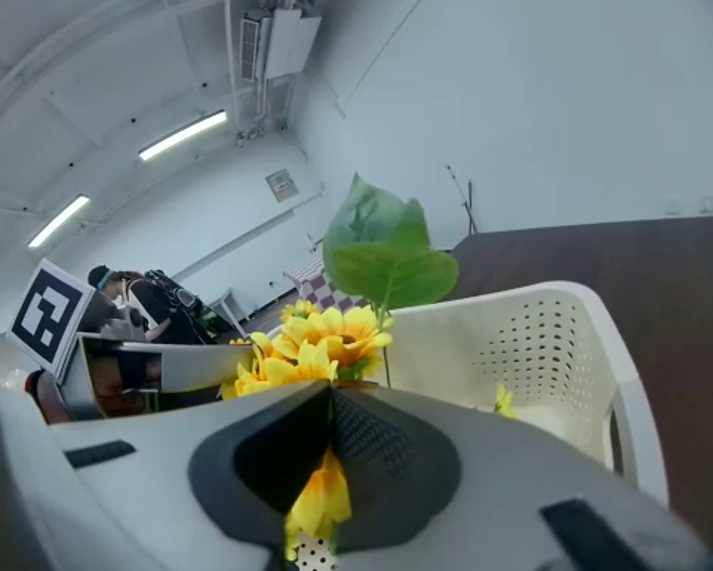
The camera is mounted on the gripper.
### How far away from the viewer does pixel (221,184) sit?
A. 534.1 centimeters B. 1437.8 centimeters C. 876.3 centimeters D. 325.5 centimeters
D

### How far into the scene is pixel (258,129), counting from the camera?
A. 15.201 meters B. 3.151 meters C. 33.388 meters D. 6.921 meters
B

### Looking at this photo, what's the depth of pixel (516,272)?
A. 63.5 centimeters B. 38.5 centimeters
B

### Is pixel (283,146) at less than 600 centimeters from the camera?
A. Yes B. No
A

